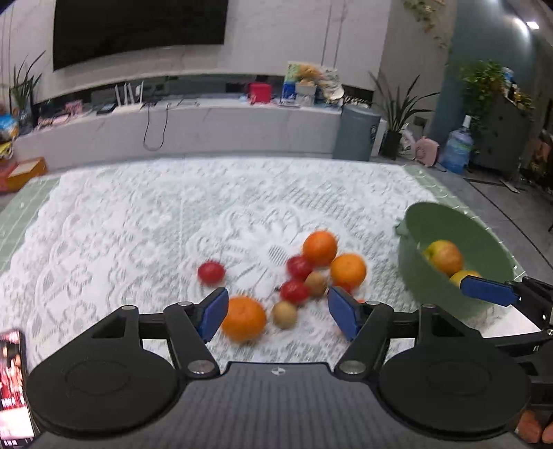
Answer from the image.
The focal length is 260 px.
<question>open gripper how much for the yellow fruit located at x=285, y=312 in cm?</question>
<answer>2.6 centimetres</answer>
<question>When you look at this picture and think about how far things are from the camera, which would you say is nearer, the green bowl located at x=427, y=223 or the yellow fruit located at x=285, y=312?</question>
<answer>The yellow fruit</answer>
